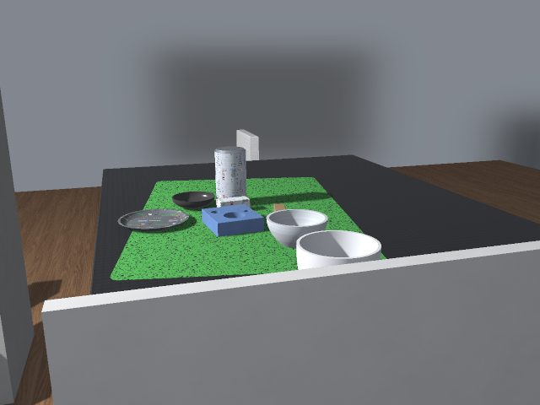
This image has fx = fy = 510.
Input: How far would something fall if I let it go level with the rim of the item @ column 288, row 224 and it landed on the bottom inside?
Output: roughly 1.6 in
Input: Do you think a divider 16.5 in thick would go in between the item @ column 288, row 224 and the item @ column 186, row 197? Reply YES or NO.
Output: NO
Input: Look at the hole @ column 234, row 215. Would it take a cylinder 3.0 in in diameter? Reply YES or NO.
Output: NO
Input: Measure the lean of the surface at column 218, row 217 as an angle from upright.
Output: roughly 87 degrees
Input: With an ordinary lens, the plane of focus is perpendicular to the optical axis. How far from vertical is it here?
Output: roughly 15 degrees
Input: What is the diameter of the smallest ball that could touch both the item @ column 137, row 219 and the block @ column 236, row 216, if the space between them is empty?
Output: roughly 1.0 in
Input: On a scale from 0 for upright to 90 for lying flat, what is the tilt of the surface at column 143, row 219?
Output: roughly 88 degrees
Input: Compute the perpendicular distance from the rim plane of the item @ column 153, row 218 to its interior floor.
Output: roughly 0.3 in
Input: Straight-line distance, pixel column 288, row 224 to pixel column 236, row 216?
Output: roughly 4.5 in
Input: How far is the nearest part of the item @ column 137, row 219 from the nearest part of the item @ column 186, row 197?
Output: roughly 0.9 in
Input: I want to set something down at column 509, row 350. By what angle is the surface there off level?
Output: roughly 90 degrees
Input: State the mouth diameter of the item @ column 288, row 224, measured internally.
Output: roughly 3.7 in
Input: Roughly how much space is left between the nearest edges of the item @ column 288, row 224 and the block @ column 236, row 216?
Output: roughly 1.5 in
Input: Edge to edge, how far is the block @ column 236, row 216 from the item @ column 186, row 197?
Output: roughly 2.6 in
